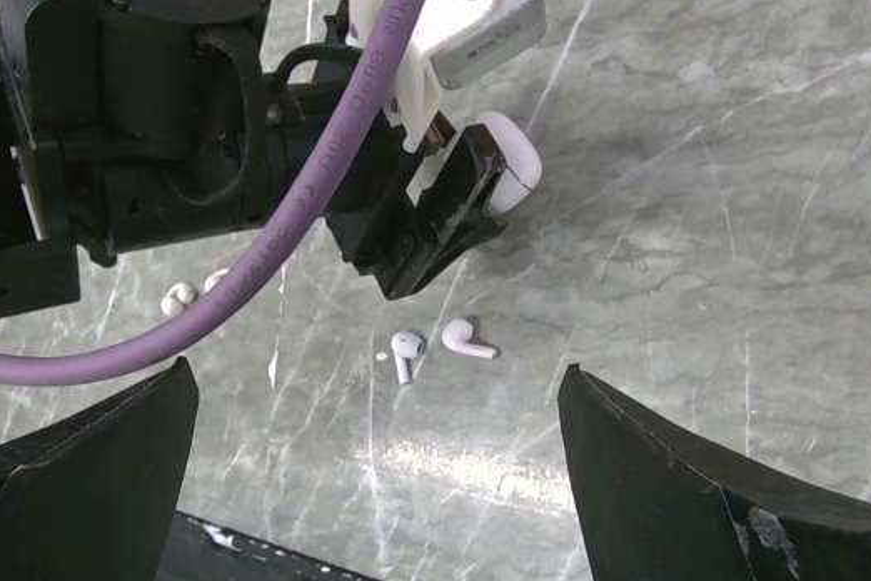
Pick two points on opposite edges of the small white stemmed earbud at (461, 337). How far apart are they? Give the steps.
True size ~ 2.6 cm
Opposite edges: (448, 324), (481, 357)
Size in pixels = sqrt((481 - 448)**2 + (357 - 324)**2) = 47 px
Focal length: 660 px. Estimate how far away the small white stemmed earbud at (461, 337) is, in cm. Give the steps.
Depth = focal length * true size / size in pixels = 660 * 2.6 / 47 = 36.5 cm
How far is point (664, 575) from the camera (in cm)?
8.9
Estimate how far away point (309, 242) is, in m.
0.439
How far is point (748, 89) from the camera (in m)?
0.308
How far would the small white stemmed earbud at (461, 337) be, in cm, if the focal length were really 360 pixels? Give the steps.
Depth = focal length * true size / size in pixels = 360 * 2.6 / 47 = 19.9 cm
